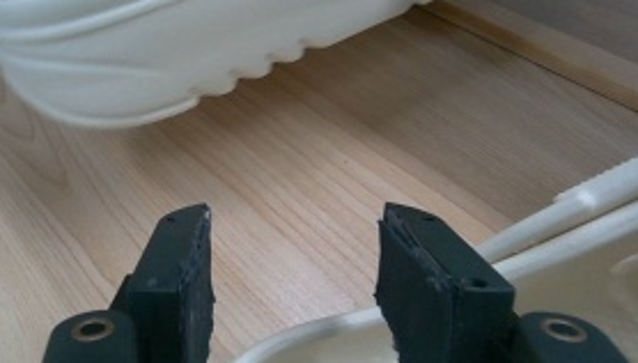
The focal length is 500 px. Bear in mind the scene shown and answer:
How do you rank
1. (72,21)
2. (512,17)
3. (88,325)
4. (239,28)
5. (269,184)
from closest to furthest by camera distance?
(88,325) → (72,21) → (239,28) → (269,184) → (512,17)

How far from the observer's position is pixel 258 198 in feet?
0.722

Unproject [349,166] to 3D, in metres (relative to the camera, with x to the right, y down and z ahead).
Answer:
(0.013, -0.006, 0.234)

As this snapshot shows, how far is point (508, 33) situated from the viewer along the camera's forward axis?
0.291 m

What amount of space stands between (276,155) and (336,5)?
0.230 ft

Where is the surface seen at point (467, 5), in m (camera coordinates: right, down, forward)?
(0.083, -0.100, 0.306)

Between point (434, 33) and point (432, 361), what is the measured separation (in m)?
0.255

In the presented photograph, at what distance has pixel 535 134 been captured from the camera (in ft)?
0.823

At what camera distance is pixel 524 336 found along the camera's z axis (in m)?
0.069

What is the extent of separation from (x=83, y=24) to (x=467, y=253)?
0.154 metres

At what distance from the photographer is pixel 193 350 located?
7.6 cm

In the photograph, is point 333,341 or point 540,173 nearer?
point 333,341

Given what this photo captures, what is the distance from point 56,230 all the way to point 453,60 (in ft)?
0.724

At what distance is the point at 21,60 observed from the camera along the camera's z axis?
7.02 inches

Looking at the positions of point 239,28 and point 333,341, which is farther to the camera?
point 239,28

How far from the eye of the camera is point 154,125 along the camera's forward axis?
249 millimetres

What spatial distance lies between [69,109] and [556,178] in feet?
0.686

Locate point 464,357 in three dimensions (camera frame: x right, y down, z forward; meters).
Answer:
(0.021, 0.026, 0.074)

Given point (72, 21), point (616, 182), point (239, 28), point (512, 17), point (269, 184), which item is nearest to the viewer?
point (616, 182)

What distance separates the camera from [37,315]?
0.587ft

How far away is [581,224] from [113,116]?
0.549ft

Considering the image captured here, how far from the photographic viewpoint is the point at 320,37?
0.748 feet

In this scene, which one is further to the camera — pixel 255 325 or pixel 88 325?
pixel 255 325
